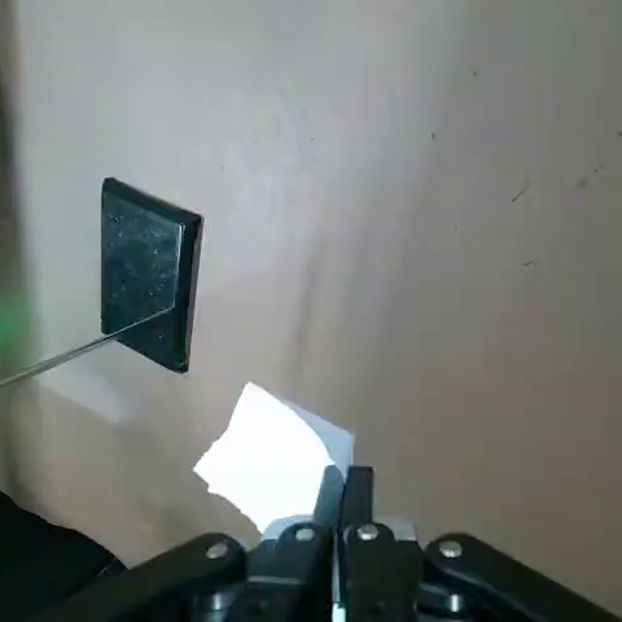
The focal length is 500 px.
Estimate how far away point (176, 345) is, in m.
0.604
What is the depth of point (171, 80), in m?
0.496
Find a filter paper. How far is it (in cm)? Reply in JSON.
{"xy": [274, 452], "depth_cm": 17.5}
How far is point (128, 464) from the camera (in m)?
0.752
